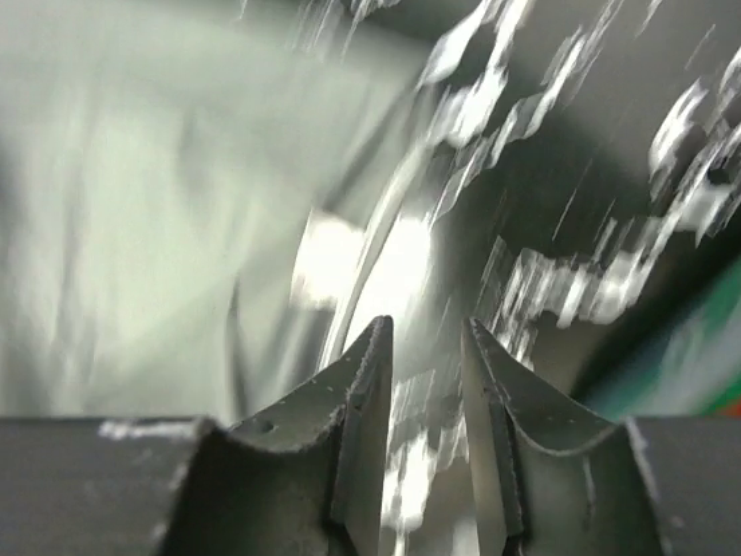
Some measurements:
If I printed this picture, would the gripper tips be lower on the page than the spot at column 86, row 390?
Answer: No.
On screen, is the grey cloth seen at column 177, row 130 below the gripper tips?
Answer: No.
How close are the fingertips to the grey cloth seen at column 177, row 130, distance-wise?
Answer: 7.1 inches, roughly.
